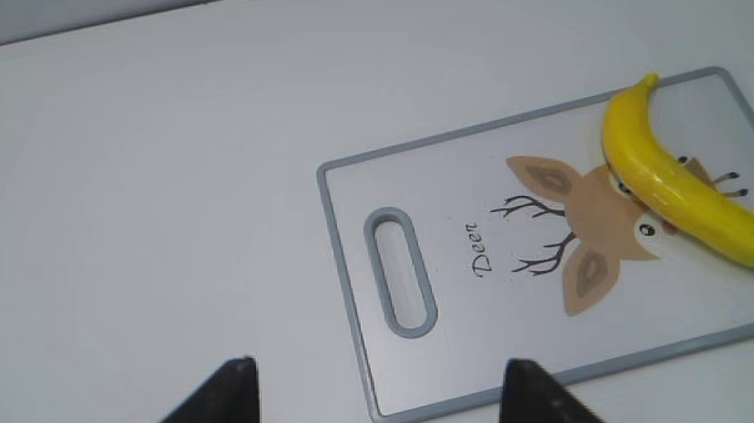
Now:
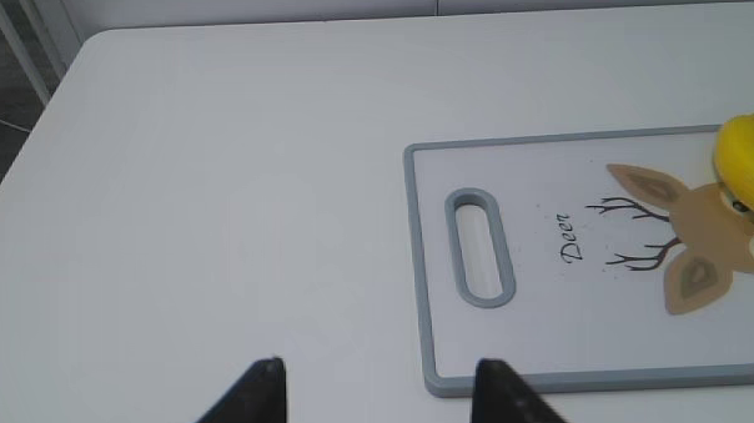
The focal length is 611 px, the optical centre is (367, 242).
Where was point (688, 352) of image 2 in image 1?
[584, 350]
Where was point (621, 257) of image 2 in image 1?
[524, 263]
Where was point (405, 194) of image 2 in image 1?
[324, 221]
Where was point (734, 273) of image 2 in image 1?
[622, 263]
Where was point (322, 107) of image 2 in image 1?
[226, 126]
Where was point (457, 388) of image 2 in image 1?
[401, 422]
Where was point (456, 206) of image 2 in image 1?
[374, 227]
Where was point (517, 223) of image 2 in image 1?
[431, 240]
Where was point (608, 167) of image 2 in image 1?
[508, 162]
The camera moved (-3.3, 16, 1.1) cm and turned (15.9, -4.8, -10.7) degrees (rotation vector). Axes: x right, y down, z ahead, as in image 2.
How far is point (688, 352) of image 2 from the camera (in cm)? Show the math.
Match in image 1: (584, 350)
Lens distortion: small
With the camera's turn undone = (584, 350) rotated by (-15.9, 4.8, 10.7) degrees = (626, 597)
Parallax in y = 597 − 352 = 245 px
Pixels from centre = 597 − 242 = 355 px
Depth = (focal length × move down − pixels from centre × move ahead) / parallax = (611 × 16 − 355 × 1.1) / 245 = (9776 − 390.5) / 245 = 9385.5 / 245 = 38.3 cm
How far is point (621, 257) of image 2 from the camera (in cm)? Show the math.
Match in image 1: (524, 263)
Lens distortion: small
With the camera's turn undone = (524, 263) rotated by (-15.9, 4.8, 10.7) degrees = (567, 478)
Parallax in y = 478 − 257 = 221 px
Pixels from centre = 478 − 242 = 236 px
Depth = (focal length × move down − pixels from centre × move ahead) / parallax = (611 × 16 − 236 × 1.1) / 221 = (9776 − 259.6) / 221 = 9516.4 / 221 = 43.1 cm
